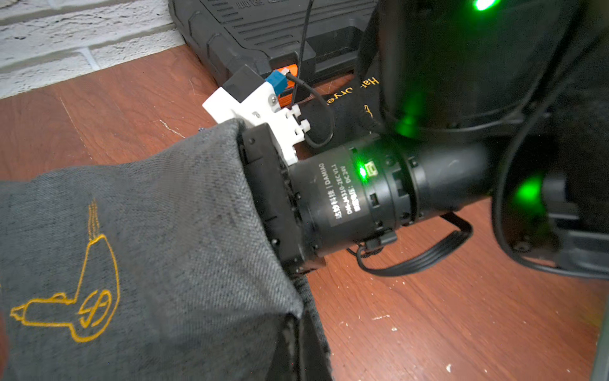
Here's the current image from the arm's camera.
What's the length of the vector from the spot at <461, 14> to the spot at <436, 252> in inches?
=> 3.3 inches
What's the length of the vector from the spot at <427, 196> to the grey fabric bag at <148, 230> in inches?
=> 6.0 inches
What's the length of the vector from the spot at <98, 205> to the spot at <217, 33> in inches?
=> 10.3 inches
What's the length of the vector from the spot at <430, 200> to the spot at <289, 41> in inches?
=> 11.8 inches
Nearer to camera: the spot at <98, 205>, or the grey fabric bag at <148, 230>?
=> the grey fabric bag at <148, 230>
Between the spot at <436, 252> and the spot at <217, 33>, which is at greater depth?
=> the spot at <217, 33>
